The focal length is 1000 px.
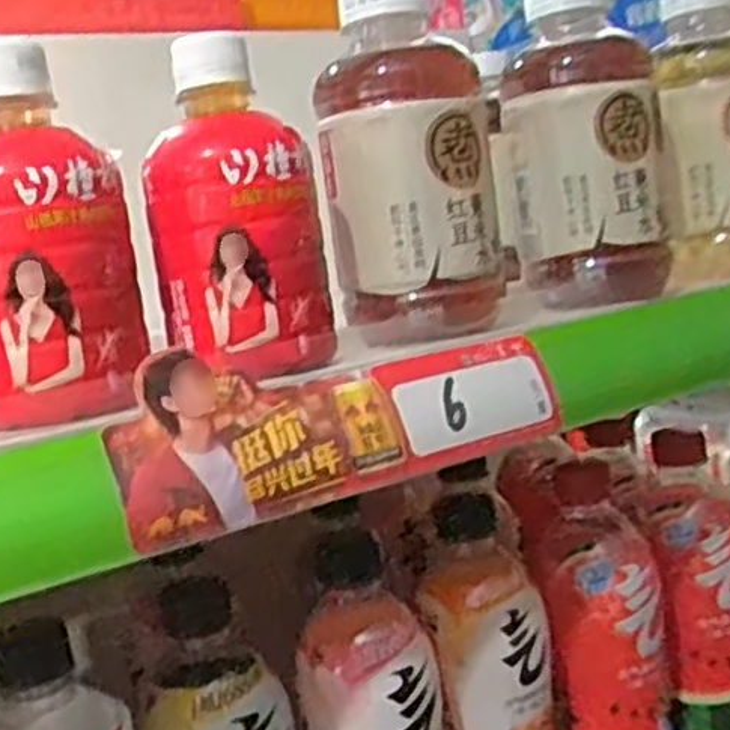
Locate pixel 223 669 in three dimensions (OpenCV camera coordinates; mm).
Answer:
(-61, 131, 429)

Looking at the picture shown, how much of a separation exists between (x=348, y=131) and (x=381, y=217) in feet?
0.131

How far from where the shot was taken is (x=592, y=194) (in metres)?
0.469

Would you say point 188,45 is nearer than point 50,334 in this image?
No

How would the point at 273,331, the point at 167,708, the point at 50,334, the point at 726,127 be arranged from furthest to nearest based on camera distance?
the point at 726,127, the point at 167,708, the point at 273,331, the point at 50,334

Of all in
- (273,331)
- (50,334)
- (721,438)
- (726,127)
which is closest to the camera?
(50,334)

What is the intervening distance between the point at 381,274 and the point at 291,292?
60 millimetres

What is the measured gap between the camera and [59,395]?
0.342 metres

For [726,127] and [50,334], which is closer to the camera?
[50,334]

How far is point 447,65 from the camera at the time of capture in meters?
0.429

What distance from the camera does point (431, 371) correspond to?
40.6 centimetres

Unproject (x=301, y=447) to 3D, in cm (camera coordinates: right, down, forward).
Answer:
(-2.3, 3.0, 36.2)

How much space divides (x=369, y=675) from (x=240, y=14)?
0.529 m

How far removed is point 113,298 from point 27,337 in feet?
0.111

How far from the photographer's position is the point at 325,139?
43.9 centimetres

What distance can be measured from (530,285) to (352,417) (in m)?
0.174

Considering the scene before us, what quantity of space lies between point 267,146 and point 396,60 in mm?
92

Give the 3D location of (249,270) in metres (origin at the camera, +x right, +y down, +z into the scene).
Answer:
(-0.044, -0.036, 0.376)

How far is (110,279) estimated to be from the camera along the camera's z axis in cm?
35.3

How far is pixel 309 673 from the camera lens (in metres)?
0.459

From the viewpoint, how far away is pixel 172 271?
1.281 ft

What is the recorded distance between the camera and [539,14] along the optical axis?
48.6cm

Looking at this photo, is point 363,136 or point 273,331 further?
point 363,136
